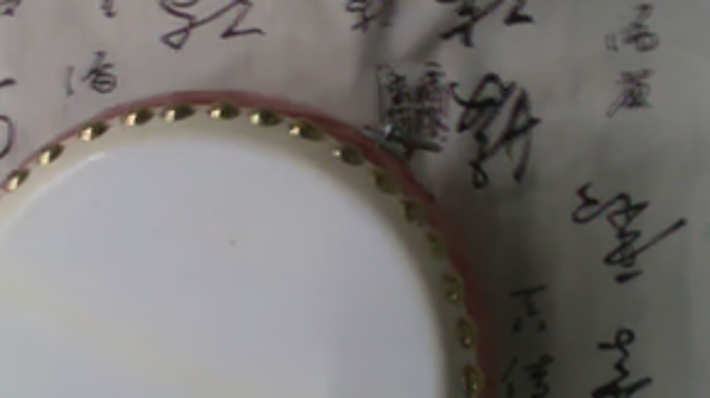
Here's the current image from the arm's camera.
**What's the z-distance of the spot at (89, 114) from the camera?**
Approximately 42.5 cm

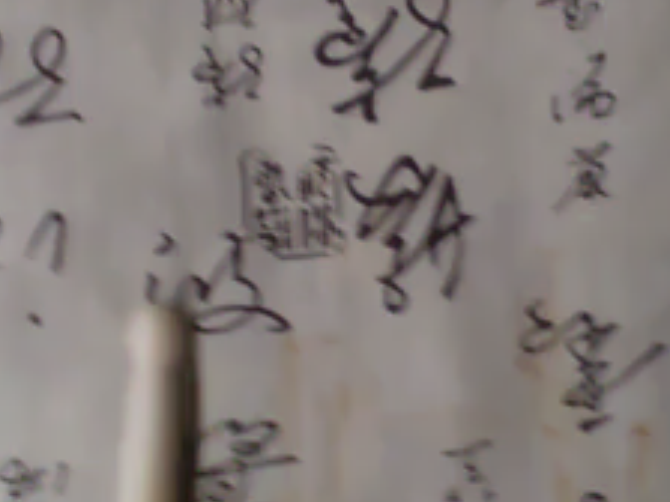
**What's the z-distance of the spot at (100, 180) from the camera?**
Approximately 37.5 cm

